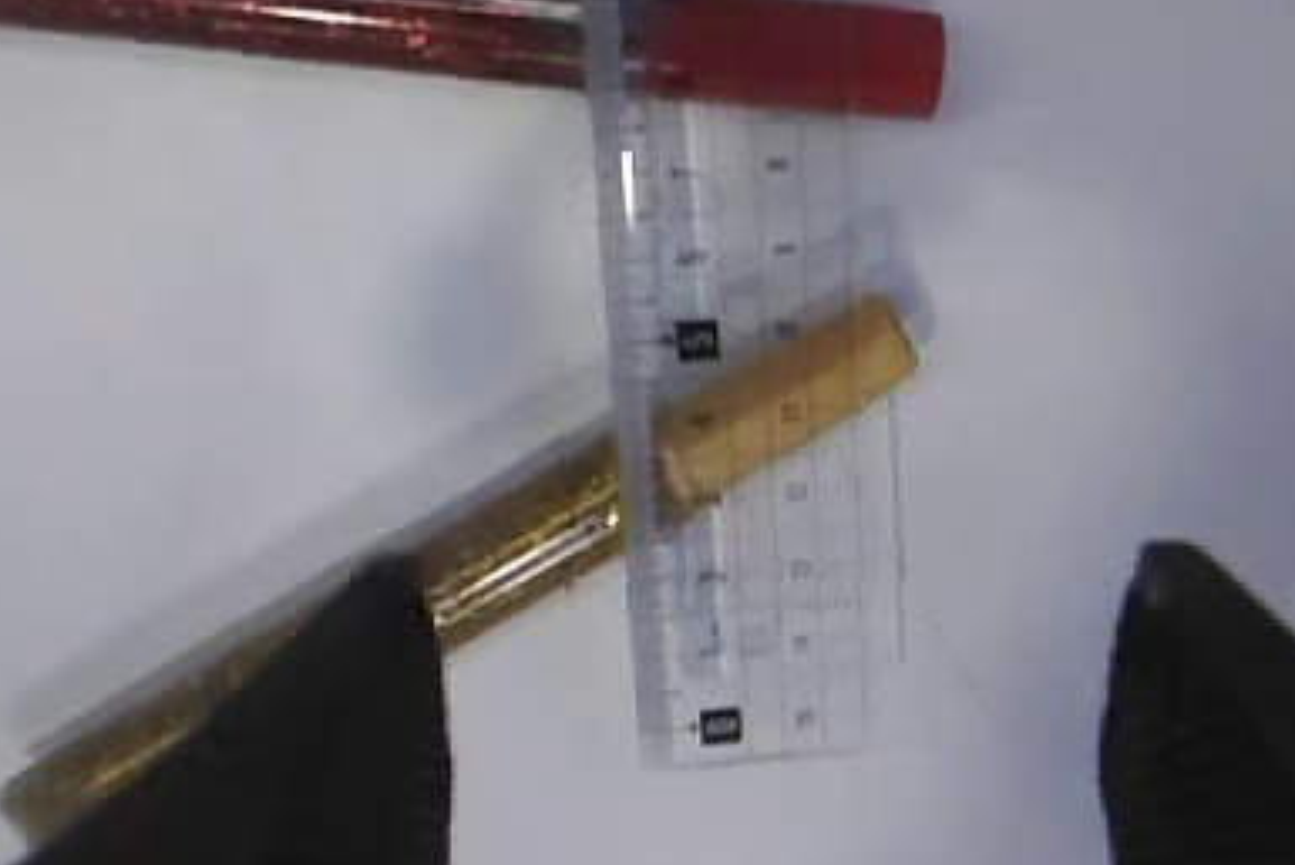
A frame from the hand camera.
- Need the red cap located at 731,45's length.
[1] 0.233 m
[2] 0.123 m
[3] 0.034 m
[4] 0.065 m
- [3]
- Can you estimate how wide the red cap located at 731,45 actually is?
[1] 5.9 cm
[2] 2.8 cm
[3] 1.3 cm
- [3]
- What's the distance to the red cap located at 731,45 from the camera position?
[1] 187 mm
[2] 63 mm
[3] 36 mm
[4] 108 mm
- [1]
